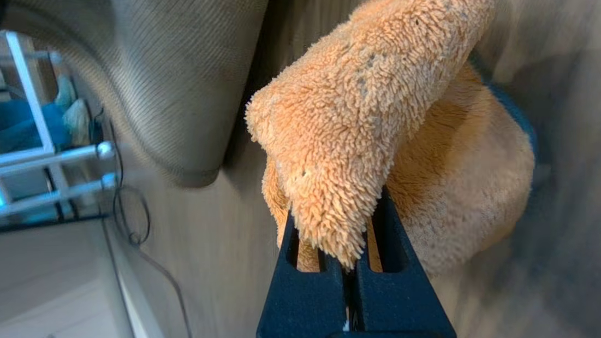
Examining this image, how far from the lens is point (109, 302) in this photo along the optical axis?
2234 mm

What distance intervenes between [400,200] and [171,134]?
0.769ft

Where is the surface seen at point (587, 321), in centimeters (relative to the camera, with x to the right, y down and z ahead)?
(13.3, 7.1, 15.6)

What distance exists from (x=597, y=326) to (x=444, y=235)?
0.096m

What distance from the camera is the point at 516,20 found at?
14.5cm

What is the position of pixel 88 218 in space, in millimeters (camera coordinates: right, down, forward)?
(-1065, 250, 1766)

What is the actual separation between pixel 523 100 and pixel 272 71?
0.639 ft

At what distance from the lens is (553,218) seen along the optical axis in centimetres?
15.6

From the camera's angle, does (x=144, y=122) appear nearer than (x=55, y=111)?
Yes

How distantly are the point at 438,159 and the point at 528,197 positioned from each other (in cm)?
6.3

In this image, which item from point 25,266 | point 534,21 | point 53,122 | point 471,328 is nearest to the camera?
point 534,21

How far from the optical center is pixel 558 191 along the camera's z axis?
0.496 feet

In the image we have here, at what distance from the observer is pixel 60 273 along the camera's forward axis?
204.5 cm

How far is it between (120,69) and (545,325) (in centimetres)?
33.0

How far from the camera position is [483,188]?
13.4cm

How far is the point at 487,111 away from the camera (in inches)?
5.72

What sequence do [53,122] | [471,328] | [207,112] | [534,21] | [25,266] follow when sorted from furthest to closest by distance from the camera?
[25,266]
[53,122]
[207,112]
[471,328]
[534,21]

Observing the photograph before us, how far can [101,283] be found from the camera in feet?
7.145

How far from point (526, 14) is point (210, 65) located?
0.195 metres

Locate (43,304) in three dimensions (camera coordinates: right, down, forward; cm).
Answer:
(-150.8, 79.7, 205.4)

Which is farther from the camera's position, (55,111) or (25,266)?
(25,266)

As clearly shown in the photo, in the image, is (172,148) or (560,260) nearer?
(560,260)

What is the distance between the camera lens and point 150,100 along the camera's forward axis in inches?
11.17
